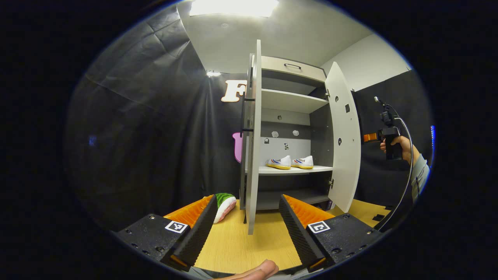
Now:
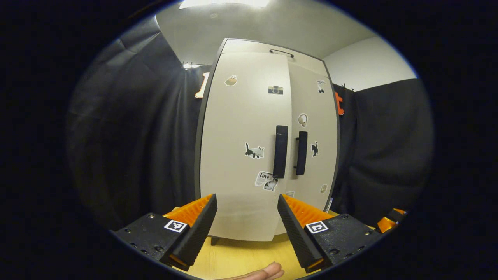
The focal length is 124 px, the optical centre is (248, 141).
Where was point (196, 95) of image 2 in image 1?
[222, 99]
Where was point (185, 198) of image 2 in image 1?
[212, 189]
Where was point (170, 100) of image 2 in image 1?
[200, 102]
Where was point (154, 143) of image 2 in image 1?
[188, 138]
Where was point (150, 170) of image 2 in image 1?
[183, 162]
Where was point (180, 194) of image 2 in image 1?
[208, 186]
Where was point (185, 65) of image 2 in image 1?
[208, 73]
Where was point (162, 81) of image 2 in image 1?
[194, 85]
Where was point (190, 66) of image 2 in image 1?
[212, 74]
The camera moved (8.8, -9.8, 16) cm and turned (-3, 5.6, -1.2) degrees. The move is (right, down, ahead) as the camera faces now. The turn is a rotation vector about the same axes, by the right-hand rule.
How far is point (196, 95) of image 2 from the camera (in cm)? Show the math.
In image 1: (222, 99)
Lens distortion: too large to triangulate
Depth ≈ 88.7 cm
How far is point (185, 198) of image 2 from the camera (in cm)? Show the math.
In image 1: (212, 189)
Lens distortion: too large to triangulate
Depth ≈ 82.0 cm
